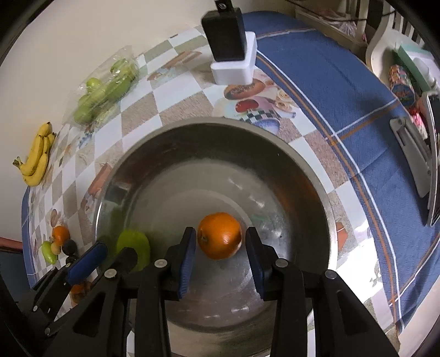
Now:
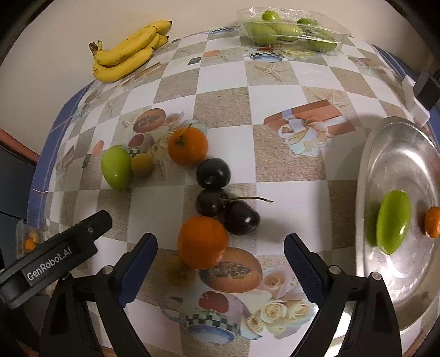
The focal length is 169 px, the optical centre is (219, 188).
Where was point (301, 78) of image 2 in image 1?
[96, 151]
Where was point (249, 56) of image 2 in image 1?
[78, 144]
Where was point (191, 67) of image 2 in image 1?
[59, 170]
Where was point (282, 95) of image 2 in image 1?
[86, 177]
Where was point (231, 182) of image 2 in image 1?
[78, 248]
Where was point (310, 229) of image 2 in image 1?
hidden
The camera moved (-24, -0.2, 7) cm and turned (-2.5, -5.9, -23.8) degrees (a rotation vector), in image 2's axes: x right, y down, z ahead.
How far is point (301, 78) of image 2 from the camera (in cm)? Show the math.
Same point in image 1: (96, 151)
Lens distortion: too large to triangulate
Depth by eye ~ 16.3 cm
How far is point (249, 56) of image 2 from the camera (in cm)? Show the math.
Same point in image 1: (78, 144)
Lens distortion: too large to triangulate
Depth by eye ~ 19.4 cm
